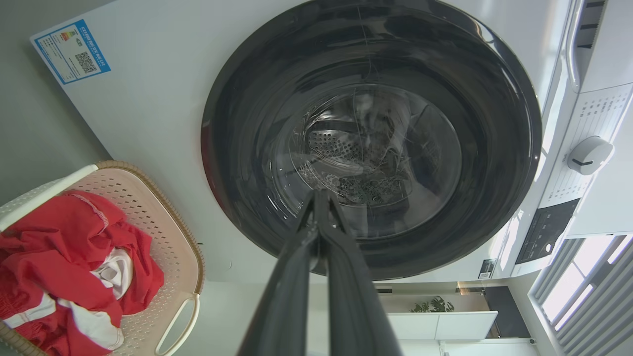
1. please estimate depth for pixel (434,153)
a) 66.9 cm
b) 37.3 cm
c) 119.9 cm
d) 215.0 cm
b
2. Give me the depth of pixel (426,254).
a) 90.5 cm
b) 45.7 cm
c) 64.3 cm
b
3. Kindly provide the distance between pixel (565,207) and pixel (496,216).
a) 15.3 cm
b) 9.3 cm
a
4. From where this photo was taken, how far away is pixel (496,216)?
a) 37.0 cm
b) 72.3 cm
a
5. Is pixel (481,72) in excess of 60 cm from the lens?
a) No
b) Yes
a
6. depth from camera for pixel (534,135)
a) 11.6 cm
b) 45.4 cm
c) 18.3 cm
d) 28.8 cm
d
